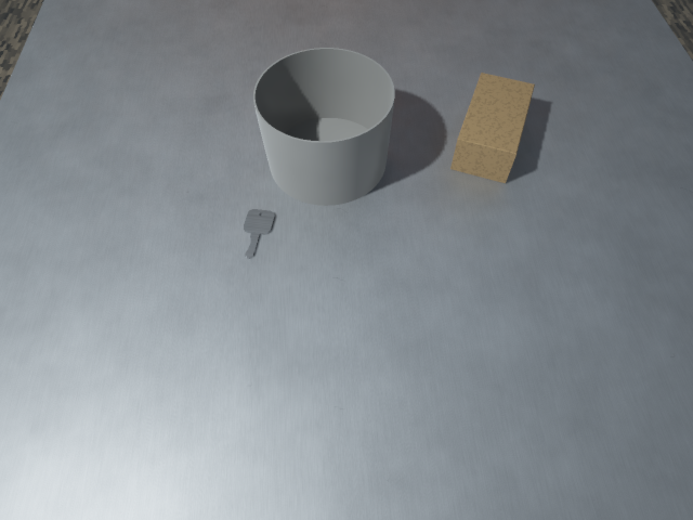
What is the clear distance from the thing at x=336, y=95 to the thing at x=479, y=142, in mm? 66
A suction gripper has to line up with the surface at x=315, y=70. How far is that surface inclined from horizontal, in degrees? 88
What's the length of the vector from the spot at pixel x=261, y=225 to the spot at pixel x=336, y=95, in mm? 170
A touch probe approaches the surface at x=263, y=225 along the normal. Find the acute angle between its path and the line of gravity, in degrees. 1
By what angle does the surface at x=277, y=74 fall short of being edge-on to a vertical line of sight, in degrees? 1
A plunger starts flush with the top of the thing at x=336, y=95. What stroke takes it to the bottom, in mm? 86
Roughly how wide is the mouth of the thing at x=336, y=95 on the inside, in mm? 127
